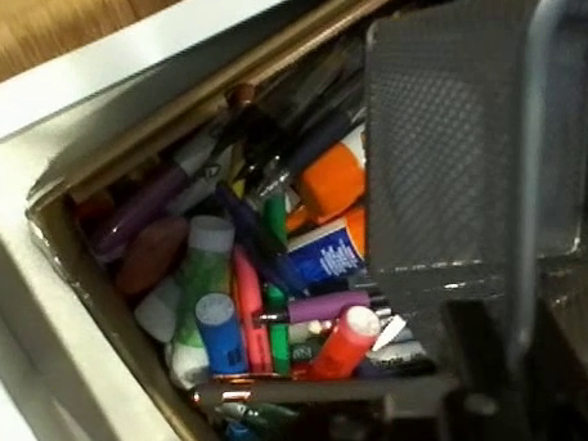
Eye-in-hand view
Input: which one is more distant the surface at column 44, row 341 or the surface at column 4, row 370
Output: The surface at column 44, row 341.
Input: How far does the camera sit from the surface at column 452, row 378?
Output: 5.4 inches.
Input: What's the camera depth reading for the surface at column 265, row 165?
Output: 16.5 inches.
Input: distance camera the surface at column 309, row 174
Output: 16.6 inches.
